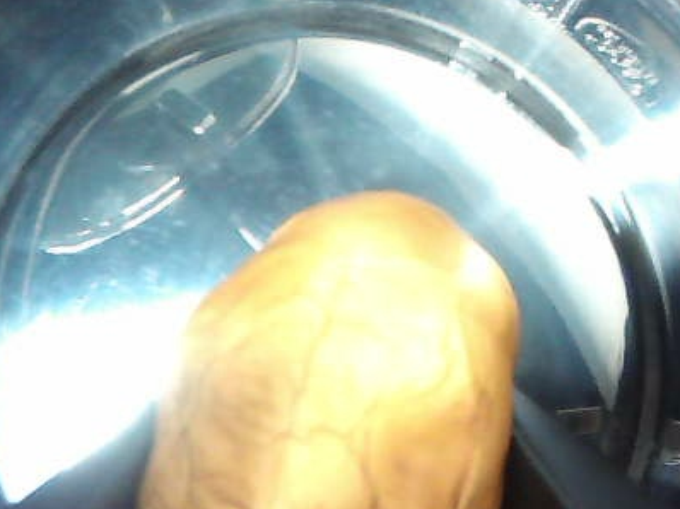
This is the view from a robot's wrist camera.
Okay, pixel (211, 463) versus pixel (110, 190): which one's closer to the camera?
pixel (211, 463)
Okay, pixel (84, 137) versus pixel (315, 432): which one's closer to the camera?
pixel (315, 432)
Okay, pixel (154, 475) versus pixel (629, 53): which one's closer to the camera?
pixel (154, 475)
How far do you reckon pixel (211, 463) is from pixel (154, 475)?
1.2cm
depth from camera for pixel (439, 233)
9.8cm
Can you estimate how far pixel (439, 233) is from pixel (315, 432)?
3.1cm
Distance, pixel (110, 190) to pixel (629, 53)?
10.1cm
